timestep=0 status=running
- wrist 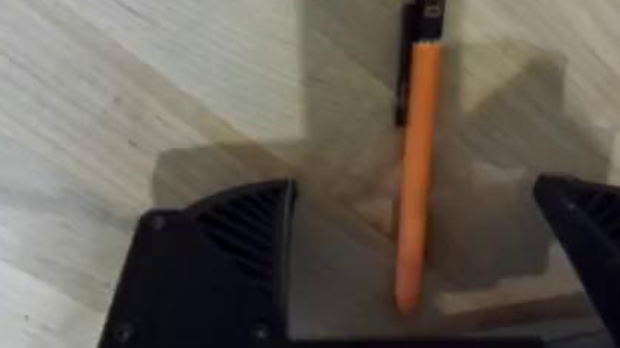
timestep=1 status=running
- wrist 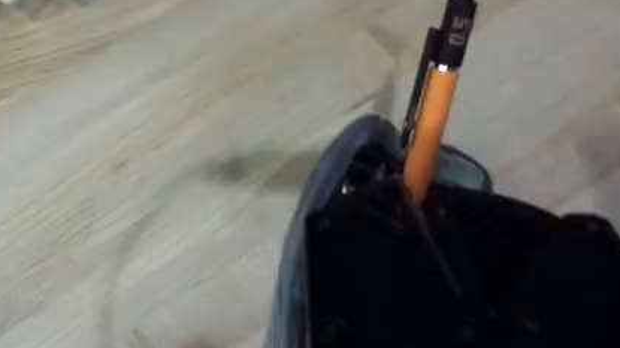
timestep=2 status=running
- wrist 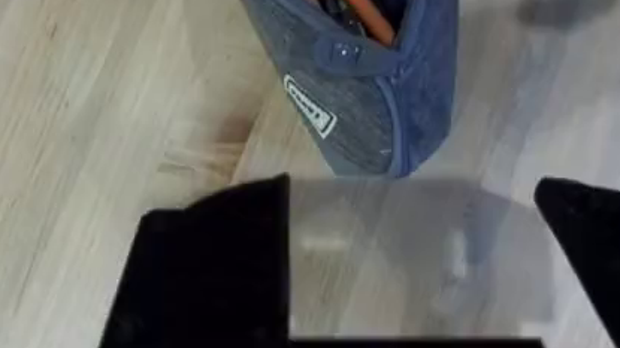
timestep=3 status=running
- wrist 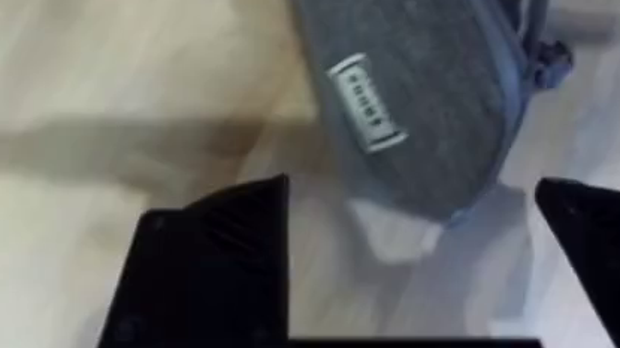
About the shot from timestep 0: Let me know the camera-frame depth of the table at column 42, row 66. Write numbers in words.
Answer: Seven inches
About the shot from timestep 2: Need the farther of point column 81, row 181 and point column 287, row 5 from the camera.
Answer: Point column 81, row 181
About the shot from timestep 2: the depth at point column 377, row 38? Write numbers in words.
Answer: Twelve inches
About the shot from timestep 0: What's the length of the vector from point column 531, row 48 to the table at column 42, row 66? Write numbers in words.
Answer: Seven inches
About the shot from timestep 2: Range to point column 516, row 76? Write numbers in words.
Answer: Thirteen inches
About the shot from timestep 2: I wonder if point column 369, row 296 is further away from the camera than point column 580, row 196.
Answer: Yes
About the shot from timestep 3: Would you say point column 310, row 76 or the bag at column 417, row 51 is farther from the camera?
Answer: Point column 310, row 76
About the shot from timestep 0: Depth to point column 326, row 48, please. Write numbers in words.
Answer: Seven inches
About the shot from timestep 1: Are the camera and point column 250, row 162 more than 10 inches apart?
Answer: Yes
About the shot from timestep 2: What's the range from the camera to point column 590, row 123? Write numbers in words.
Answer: Thirteen inches
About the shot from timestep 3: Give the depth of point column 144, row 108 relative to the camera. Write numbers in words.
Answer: Nine inches
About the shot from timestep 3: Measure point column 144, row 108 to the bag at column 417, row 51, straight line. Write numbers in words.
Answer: Five inches
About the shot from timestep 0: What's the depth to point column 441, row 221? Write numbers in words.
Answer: Nine inches
